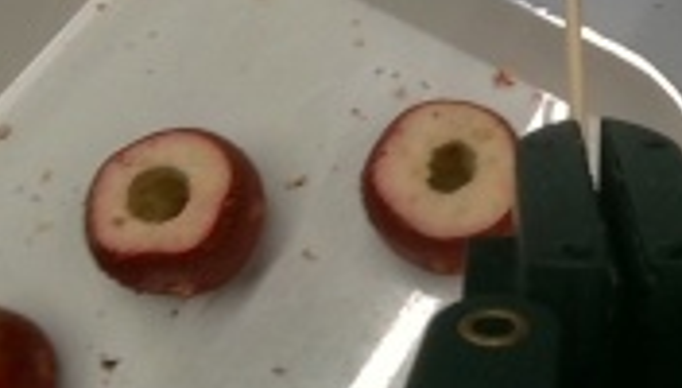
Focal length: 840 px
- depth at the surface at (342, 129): 176 mm
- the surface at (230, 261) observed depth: 158 mm
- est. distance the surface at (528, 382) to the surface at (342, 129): 117 mm
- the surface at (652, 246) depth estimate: 74 mm
